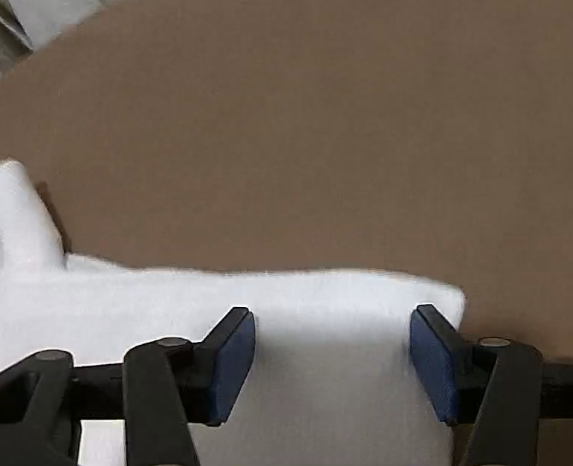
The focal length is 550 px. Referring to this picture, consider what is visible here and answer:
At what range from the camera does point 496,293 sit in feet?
0.514

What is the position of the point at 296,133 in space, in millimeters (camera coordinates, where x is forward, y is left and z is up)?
(235, -4, 43)

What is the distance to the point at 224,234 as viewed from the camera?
0.746ft

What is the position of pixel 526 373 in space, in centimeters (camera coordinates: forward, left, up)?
(8.4, -3.9, -2.4)

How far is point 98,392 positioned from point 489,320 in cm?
11.1

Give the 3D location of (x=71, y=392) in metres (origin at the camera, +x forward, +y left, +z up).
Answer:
(0.089, 0.037, -0.028)

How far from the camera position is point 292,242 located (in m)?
0.206

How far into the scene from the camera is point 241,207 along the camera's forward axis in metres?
0.231

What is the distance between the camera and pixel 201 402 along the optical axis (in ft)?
0.326

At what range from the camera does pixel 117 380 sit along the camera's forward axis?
0.307ft

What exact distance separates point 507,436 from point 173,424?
4.5 centimetres

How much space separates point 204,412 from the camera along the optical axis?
100 mm

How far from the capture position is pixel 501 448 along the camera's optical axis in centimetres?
6.3

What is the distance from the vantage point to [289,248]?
0.676 feet
